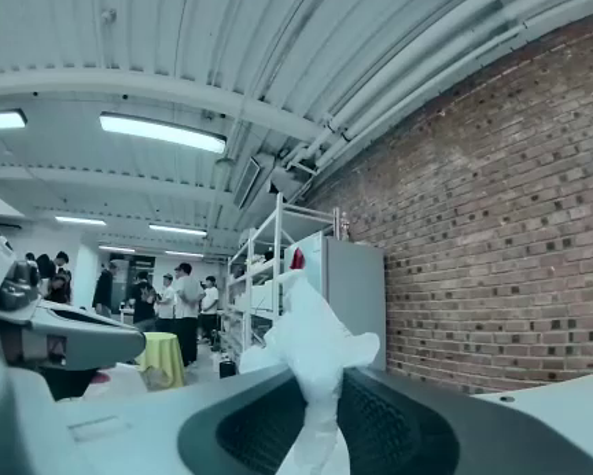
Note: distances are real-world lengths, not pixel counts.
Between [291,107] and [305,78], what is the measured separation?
12.21 inches

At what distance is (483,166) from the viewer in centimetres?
81.0

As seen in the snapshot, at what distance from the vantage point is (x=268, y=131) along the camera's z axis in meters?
2.15

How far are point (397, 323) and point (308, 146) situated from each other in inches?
69.91

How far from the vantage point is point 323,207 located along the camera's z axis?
216.3 centimetres

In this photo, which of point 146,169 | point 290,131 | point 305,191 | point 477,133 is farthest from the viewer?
point 146,169

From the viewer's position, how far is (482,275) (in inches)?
30.10

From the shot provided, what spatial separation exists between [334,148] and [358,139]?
0.840ft

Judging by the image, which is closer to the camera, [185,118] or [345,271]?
[345,271]

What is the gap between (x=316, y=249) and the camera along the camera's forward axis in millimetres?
1064

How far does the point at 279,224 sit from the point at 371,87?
3.986 feet

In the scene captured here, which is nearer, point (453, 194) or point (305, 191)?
point (453, 194)

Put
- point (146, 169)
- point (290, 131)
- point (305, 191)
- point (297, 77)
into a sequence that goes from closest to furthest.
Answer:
point (297, 77) < point (290, 131) < point (305, 191) < point (146, 169)

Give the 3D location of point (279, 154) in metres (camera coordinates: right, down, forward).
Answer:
(-0.214, -0.994, 2.442)

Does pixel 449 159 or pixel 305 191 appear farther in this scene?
pixel 305 191

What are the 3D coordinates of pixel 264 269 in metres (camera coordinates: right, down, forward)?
(-0.276, 0.270, 1.738)

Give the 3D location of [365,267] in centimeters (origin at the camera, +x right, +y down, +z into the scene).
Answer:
(40.1, 16.7, 114.3)

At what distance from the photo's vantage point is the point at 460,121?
93.4cm

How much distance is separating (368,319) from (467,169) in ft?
3.36

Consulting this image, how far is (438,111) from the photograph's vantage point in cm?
106.9

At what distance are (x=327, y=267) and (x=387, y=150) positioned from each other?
3.513ft

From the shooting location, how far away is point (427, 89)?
1055mm

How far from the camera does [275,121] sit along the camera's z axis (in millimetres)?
1806
